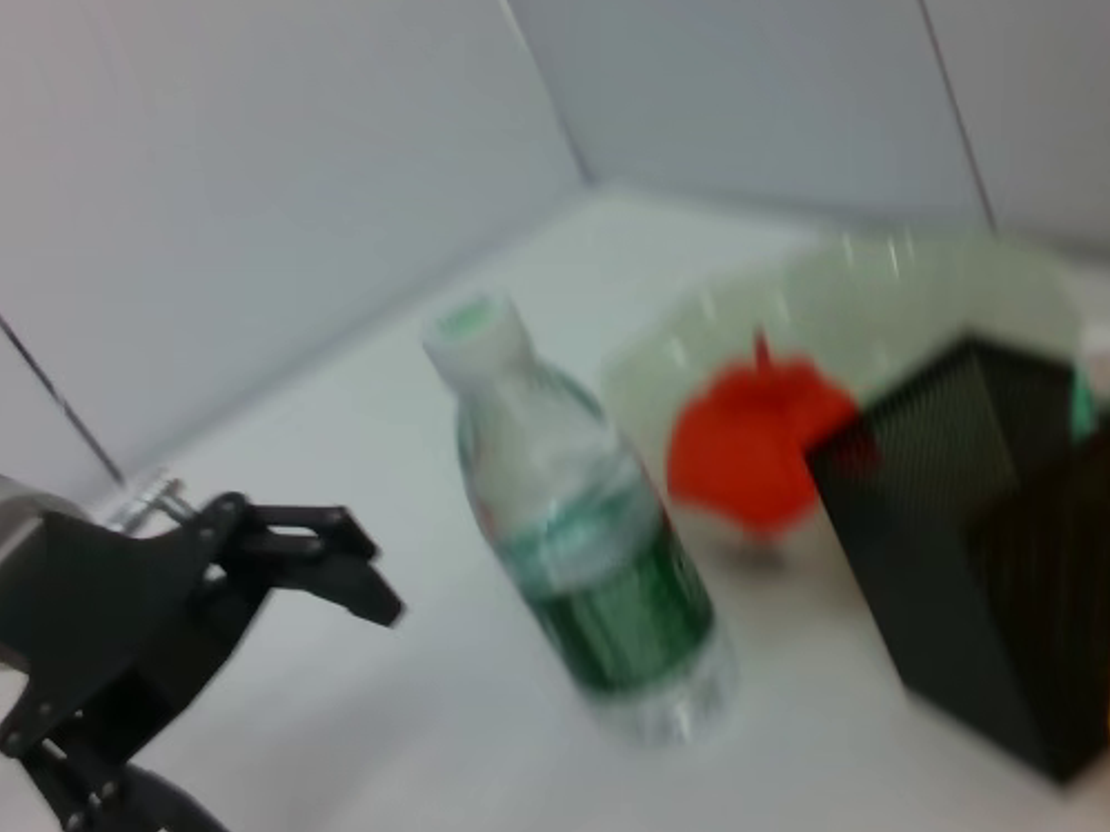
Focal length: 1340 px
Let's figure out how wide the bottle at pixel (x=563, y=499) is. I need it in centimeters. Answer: 5.6 centimetres
